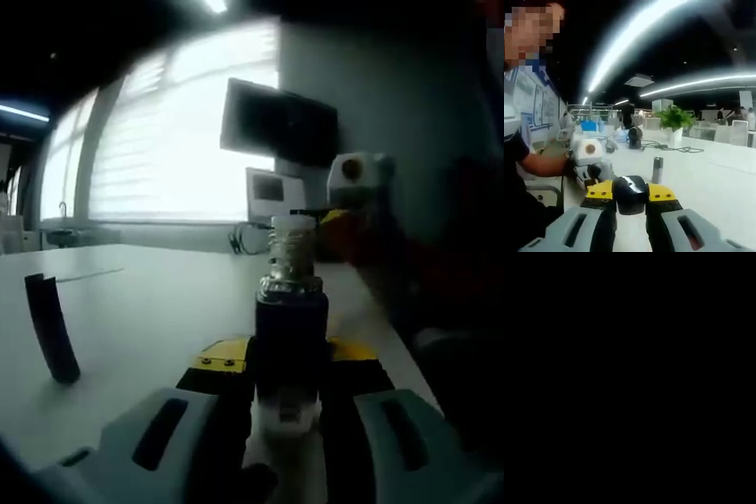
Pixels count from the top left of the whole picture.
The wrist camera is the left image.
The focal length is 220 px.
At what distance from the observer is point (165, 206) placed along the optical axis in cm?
134.4

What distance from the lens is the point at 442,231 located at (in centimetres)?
81.5

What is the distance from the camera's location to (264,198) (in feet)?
2.978

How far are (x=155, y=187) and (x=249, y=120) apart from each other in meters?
0.818

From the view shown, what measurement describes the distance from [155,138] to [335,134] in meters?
1.194

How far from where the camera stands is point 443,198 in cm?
79.2

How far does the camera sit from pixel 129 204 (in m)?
1.446

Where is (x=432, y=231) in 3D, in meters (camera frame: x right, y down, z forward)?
(0.897, -0.101, 0.841)

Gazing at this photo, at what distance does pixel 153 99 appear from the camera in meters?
1.328

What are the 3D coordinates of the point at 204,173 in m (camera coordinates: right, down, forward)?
(-0.283, -0.457, 1.237)

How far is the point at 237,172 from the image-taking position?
117.5 cm

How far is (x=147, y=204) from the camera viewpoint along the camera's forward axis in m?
1.390

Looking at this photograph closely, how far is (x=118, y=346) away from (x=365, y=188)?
0.341 meters

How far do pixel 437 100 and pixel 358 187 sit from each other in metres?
1.322

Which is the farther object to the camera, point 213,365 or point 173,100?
point 173,100

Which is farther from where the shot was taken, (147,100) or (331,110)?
(147,100)

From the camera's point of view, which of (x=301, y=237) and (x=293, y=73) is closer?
(x=301, y=237)
